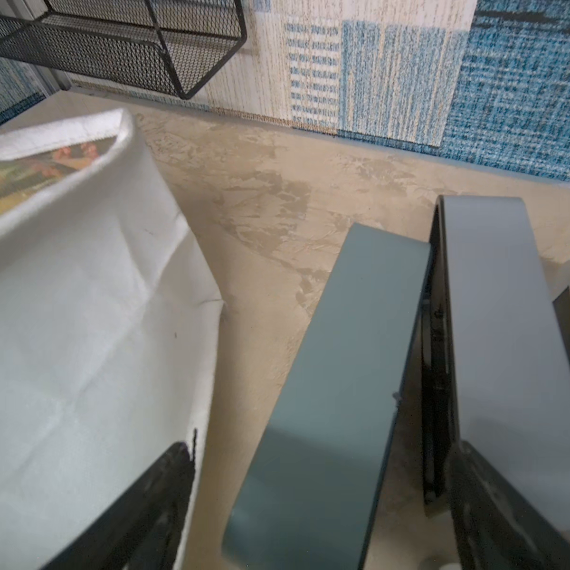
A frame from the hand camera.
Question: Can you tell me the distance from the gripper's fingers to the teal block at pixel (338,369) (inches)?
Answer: 1.3 inches

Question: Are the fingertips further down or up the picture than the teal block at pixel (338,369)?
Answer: down

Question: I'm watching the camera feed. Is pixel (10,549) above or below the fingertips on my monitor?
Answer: below

